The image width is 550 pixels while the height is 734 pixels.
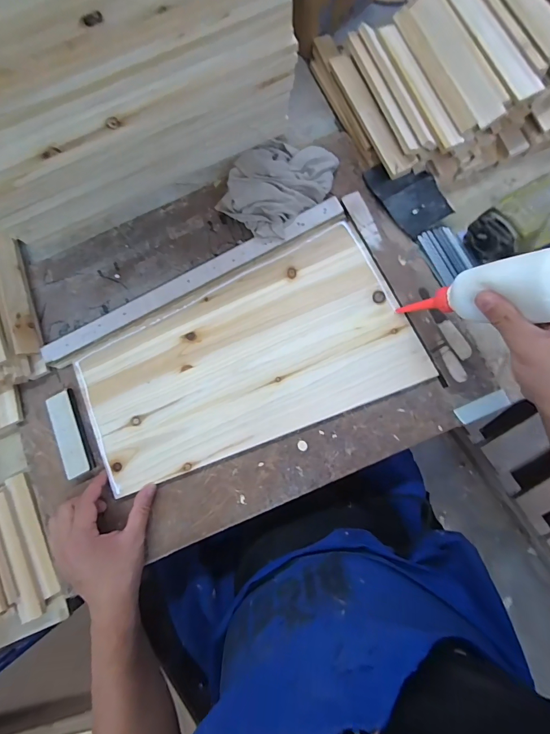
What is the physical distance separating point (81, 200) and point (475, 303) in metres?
0.514

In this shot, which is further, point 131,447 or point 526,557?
point 526,557

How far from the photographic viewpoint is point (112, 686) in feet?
1.194

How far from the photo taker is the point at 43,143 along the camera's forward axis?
35.3 centimetres

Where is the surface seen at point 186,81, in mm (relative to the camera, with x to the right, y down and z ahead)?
(-99, -318, 366)

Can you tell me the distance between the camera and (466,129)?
0.430 m

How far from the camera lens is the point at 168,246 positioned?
1.616ft

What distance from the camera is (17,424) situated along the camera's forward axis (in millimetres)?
457

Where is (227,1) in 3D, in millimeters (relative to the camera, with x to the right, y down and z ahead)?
(-45, -343, 309)

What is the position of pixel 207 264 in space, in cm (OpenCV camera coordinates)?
(-9.6, -14.3, 47.2)

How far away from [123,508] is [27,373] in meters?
0.223

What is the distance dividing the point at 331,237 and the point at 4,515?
567 mm

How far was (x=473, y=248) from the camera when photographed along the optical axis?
473mm

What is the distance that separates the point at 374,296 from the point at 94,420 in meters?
0.403

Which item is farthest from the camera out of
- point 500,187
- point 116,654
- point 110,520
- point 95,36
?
point 500,187

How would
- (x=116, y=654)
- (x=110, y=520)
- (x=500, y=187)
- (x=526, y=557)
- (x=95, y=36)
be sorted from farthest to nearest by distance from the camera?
(x=526, y=557) > (x=500, y=187) > (x=110, y=520) > (x=116, y=654) > (x=95, y=36)

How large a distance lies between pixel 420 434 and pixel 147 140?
1.656 ft

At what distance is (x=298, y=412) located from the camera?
447 millimetres

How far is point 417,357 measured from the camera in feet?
1.447

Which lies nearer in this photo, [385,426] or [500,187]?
[385,426]

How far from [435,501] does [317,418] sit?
34.30 inches

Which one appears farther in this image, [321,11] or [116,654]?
[321,11]

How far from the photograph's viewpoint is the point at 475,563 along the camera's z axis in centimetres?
44.3
